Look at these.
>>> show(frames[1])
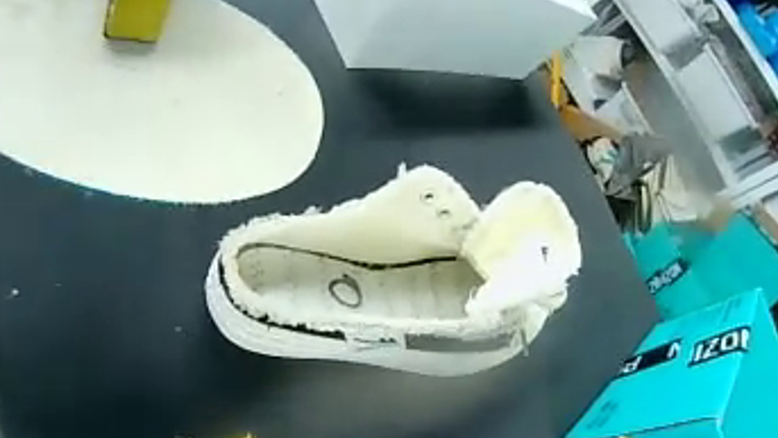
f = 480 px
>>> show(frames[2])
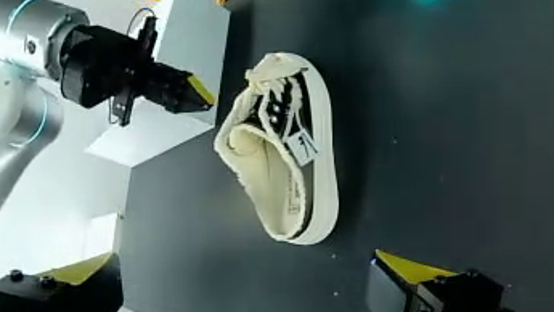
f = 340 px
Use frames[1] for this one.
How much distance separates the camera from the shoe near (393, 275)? 348 mm
